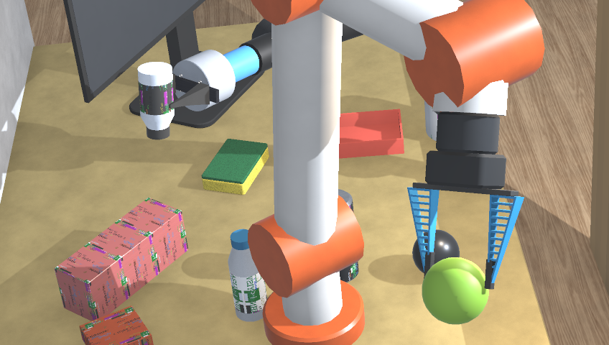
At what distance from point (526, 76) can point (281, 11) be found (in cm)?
28.1

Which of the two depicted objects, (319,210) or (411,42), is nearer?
(411,42)

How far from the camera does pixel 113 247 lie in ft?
6.56

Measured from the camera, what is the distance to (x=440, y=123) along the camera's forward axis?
5.048 ft

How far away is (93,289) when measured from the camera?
1.95 meters

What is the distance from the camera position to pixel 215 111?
7.879ft

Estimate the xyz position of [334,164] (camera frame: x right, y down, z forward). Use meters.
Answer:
(0.037, -0.010, 1.732)

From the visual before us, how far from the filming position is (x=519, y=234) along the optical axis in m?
3.09

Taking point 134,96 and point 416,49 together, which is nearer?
point 416,49

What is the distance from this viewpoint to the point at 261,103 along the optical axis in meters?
2.43

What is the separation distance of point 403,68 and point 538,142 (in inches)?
38.65

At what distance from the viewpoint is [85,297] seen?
6.430 feet

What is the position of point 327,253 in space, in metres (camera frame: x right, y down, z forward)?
(0.029, 0.104, 1.810)

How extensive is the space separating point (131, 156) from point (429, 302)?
35.86 inches

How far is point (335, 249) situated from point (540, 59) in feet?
1.36

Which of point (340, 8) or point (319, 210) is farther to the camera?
point (319, 210)

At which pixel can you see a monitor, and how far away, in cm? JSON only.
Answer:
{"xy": [128, 37], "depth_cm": 224.8}

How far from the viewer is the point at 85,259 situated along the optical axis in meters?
1.98
